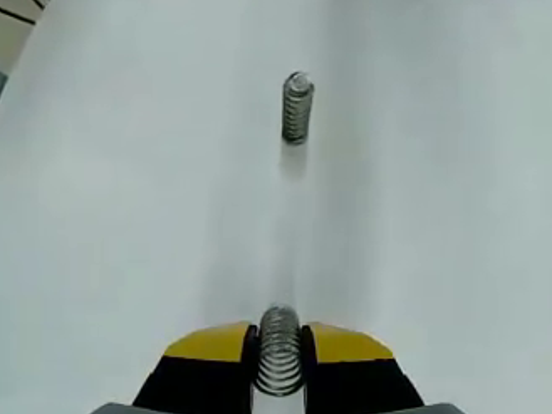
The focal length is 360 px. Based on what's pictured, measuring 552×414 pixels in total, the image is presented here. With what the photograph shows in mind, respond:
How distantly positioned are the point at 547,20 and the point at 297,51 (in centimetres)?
29.5

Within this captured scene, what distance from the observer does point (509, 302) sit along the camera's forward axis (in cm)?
18.9

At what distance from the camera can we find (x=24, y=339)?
0.596ft

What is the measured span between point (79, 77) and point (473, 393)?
0.36 meters

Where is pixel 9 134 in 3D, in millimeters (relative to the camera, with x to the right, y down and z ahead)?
(-214, -52, 222)

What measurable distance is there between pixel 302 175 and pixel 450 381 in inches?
6.23

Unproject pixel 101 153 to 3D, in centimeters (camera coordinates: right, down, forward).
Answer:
(-11.8, -3.4, 21.7)

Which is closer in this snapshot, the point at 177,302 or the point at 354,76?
the point at 177,302

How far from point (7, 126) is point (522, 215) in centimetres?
39.8

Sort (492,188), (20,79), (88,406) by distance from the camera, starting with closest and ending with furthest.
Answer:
(88,406), (492,188), (20,79)

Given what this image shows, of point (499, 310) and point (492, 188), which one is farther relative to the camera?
point (492, 188)

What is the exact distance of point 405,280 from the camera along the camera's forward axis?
0.20 m

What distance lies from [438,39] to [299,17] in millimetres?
116

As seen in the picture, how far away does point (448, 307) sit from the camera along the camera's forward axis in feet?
0.62

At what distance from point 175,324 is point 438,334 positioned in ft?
0.50

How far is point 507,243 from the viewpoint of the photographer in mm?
200

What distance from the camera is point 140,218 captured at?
205 millimetres

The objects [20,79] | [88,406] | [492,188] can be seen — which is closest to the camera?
[88,406]

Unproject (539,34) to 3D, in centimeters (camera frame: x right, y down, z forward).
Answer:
(26.9, -16.6, 25.4)

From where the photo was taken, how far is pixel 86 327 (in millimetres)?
186

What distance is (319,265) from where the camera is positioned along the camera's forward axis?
199mm

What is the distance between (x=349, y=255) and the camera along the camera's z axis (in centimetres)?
20.0
